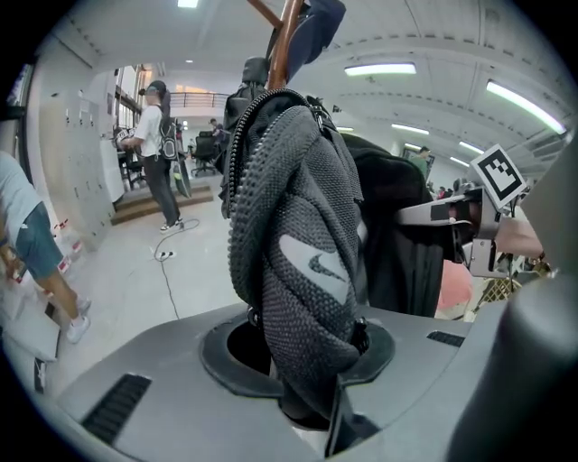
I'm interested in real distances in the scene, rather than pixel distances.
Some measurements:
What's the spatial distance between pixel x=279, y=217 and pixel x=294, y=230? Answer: approximately 1.0 cm
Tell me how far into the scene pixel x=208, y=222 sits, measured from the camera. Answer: approximately 152.6 cm
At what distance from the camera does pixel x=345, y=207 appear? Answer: approximately 7.5 cm
